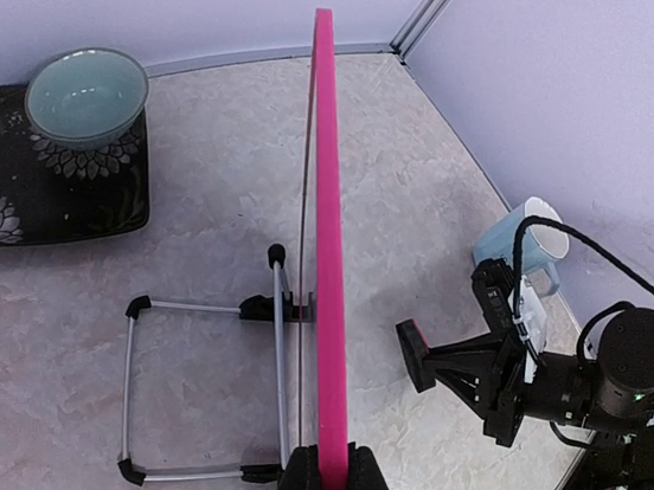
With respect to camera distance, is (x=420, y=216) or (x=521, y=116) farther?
(x=521, y=116)

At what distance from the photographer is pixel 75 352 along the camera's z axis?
11.64 inches

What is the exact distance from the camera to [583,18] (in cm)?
47.8

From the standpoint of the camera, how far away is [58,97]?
33.4 centimetres

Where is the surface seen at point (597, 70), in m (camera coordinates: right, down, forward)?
(0.401, -0.262, 0.495)

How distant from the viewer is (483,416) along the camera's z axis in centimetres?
30.3

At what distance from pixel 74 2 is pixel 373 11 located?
46.7cm

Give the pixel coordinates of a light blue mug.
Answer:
[534, 238]

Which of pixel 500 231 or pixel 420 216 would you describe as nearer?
pixel 500 231

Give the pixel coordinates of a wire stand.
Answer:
(127, 385)

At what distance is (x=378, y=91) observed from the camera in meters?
0.620

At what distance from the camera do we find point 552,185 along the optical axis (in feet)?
2.056

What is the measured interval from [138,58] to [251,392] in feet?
1.356

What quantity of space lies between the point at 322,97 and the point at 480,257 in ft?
1.459

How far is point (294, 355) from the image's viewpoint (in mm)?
378

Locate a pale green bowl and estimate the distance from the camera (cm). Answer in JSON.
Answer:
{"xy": [87, 92], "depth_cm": 35.5}

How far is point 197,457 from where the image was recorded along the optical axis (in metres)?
0.301

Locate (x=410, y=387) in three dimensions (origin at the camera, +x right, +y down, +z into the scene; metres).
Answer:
(0.087, 0.148, 0.412)

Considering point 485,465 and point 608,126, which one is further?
point 608,126

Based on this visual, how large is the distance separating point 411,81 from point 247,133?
0.350 m
